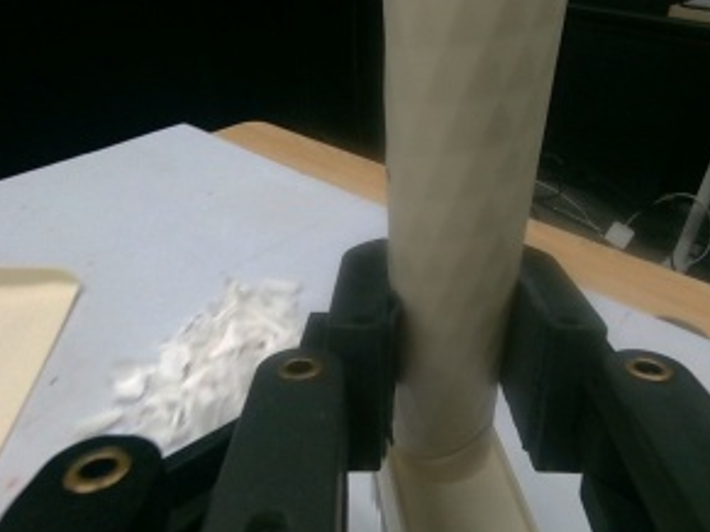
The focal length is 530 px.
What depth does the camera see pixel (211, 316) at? 0.34 m
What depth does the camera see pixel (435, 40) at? 0.06 m
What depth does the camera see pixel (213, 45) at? 1.37 m
